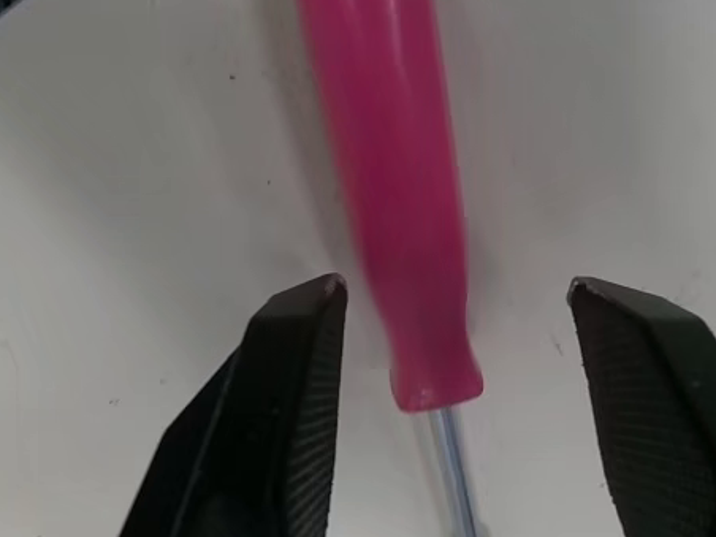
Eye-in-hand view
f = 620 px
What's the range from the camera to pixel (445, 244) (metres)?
roughly 0.102 metres
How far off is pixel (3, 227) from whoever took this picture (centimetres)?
roughly 10.8 centimetres
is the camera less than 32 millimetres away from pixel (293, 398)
no
